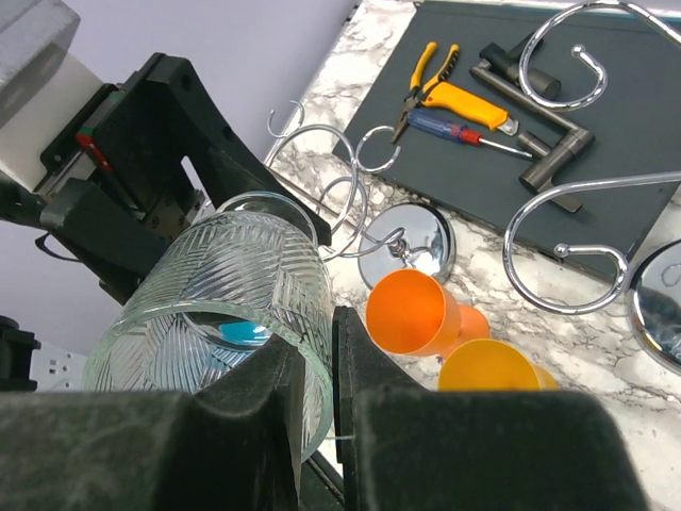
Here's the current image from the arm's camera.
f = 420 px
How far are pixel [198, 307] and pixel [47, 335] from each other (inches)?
33.3

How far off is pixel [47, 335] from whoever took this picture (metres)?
0.767

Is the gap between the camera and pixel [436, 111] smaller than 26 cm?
No

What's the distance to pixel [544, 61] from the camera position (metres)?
0.521

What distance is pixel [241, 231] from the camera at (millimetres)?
141

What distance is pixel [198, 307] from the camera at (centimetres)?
10.8

